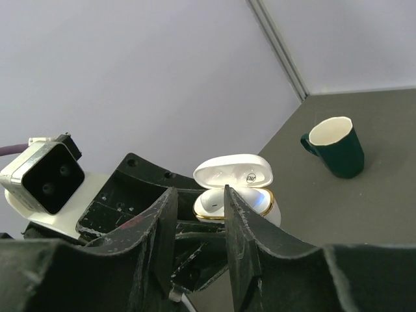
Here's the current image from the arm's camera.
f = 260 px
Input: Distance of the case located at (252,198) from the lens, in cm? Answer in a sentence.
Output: The distance from the camera to the case located at (252,198) is 14.6 cm.
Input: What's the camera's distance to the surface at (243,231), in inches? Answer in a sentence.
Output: The depth of the surface at (243,231) is 3.4 in.
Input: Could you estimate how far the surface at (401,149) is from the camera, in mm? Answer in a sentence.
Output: The range from the camera to the surface at (401,149) is 504 mm.
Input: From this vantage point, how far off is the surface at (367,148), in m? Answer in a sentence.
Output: The estimated depth of the surface at (367,148) from the camera is 0.558 m.
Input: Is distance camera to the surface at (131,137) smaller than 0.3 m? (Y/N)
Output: N
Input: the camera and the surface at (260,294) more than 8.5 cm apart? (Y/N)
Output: N
